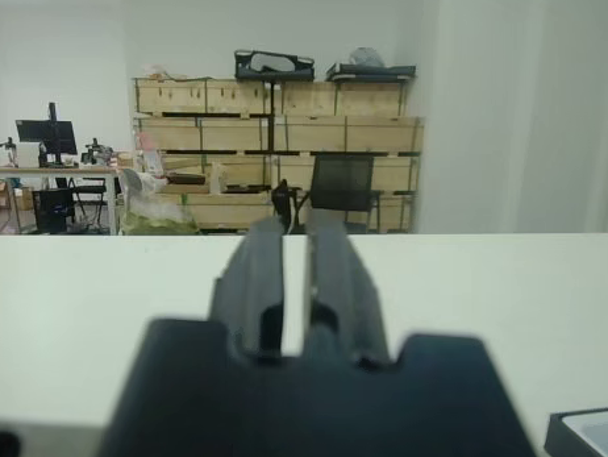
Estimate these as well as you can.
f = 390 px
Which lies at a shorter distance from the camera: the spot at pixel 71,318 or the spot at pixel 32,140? The spot at pixel 71,318
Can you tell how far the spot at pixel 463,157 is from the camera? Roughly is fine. 2.8 m
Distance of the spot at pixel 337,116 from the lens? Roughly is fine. 2.9 m
